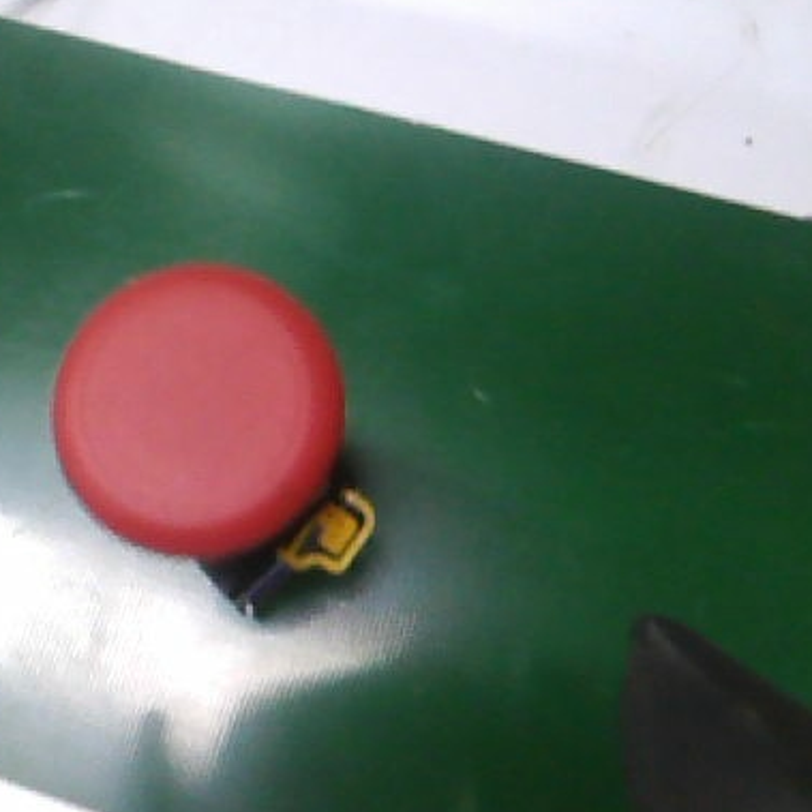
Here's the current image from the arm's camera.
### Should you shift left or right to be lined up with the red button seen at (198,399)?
Confirmed: left.

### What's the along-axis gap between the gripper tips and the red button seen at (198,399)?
About 0.029 metres, forward only.

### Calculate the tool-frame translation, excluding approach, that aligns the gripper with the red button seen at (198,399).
The gripper should go 0.012 metres left and 0.027 metres up.

